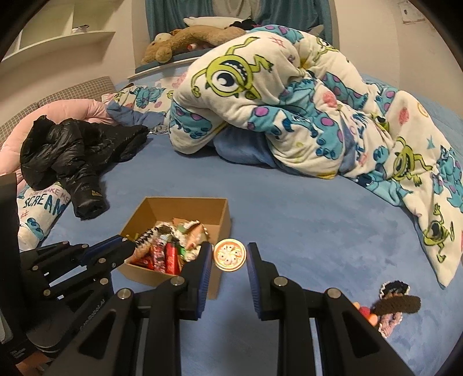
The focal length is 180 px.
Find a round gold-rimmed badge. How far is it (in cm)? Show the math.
Pixel: (230, 255)
Opposite edges: (229, 238), (229, 272)
Apparent size = 272 − 238 = 34 px
Physical size ≈ 2.5 cm
Distance from the camera = focal length × physical size / apparent size = 180 × 2.5 / 34 = 13.2 cm
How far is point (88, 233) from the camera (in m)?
0.403
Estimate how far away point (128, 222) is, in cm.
32.6
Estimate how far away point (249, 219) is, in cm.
41.1
